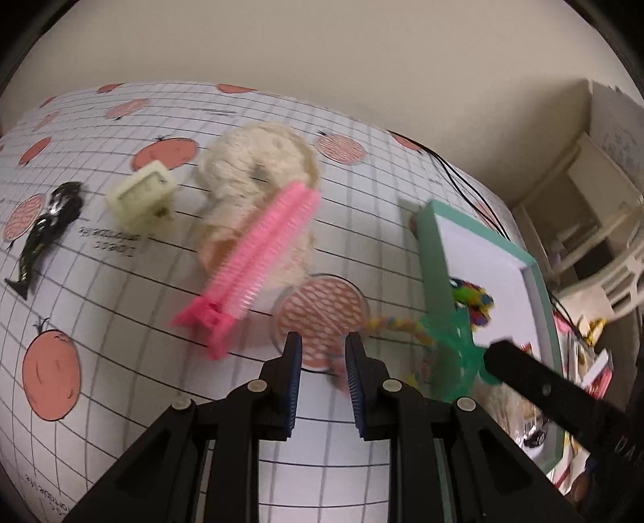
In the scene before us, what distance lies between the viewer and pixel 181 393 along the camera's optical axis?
11.0 cm

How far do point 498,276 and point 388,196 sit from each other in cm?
17.3

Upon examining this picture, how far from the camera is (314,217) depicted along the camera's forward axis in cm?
20.1

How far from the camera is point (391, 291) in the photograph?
7.43 inches

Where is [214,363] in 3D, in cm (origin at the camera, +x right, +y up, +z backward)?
(-6.0, -4.9, -12.5)

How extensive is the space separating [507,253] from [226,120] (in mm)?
406

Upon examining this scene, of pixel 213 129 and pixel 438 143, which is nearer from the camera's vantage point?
pixel 213 129

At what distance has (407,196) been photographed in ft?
0.865

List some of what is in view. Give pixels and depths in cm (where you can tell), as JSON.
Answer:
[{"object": "cream lace scrunchie", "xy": [250, 169]}, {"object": "rainbow braided cord", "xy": [393, 324]}, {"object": "gridded tablecloth", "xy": [121, 306], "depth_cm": 11.8}, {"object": "pink hair-roller clip", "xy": [258, 262], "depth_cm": 12.2}, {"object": "black hair clip", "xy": [44, 233]}]

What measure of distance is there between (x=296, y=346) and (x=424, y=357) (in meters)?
0.107

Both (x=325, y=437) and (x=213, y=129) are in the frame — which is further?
(x=213, y=129)

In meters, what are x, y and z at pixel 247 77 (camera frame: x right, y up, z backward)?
(-0.125, 0.340, -0.305)

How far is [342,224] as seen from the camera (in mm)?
207

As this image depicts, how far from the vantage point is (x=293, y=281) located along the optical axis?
157mm

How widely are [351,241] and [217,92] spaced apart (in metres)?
0.319

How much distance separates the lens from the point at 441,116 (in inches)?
13.38

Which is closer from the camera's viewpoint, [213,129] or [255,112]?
[213,129]

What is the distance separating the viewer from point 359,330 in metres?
0.164
